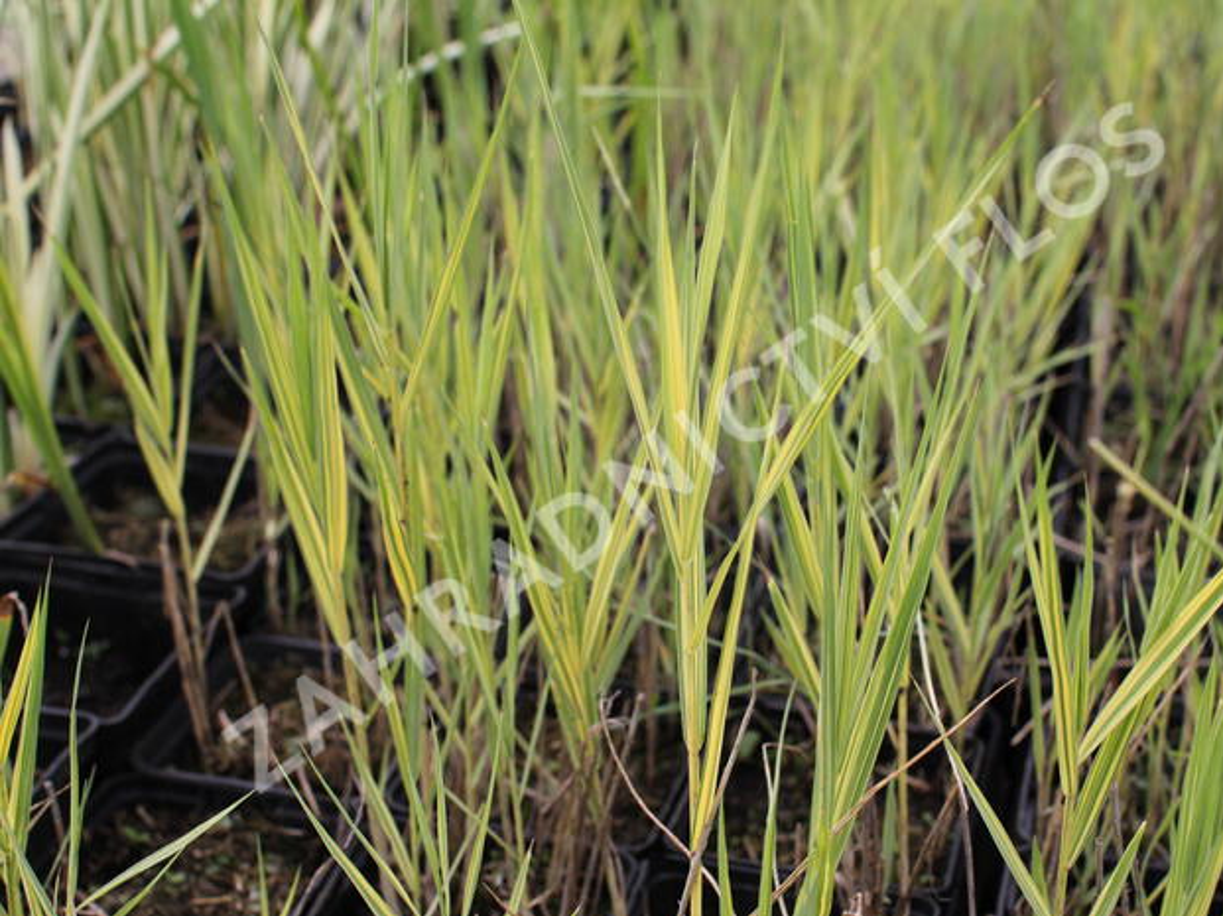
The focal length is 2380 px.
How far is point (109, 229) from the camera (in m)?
1.42
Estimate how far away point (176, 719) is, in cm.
115.8
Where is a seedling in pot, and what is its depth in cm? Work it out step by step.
Location: (170, 459)
Edge pixels: (150, 231), (209, 755)
Size in the image = sqrt((209 - 150)**2 + (755 - 231)**2) = 527 px
Physical size ~ 25.0 cm
Depth = focal length * physical size / size in the image = 2380 * 25.0 / 527 = 112.9 cm
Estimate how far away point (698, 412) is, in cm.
85.5
